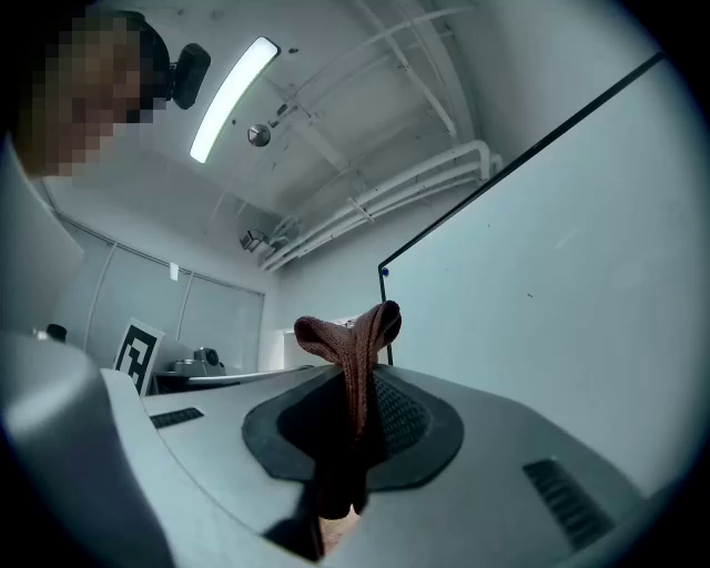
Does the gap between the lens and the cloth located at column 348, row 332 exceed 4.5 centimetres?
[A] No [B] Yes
[B]

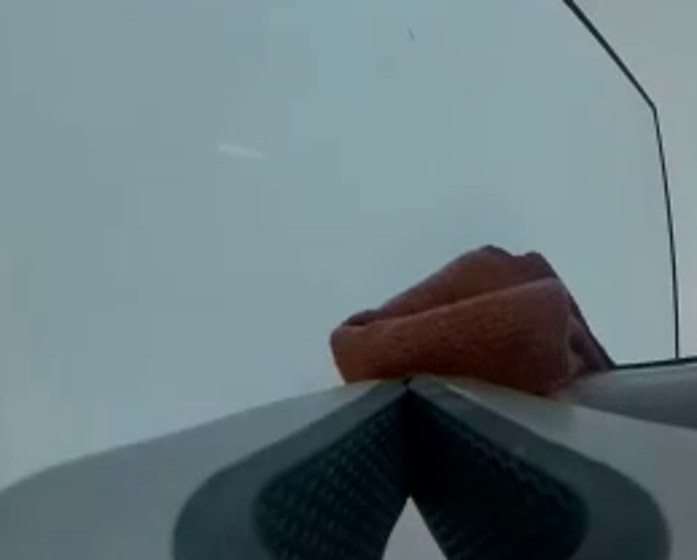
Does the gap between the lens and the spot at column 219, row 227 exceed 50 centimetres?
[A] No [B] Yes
[A]

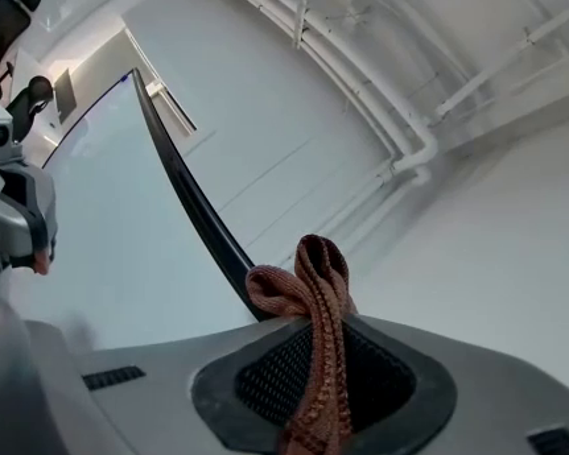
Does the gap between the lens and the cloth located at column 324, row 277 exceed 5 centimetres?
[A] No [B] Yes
[B]

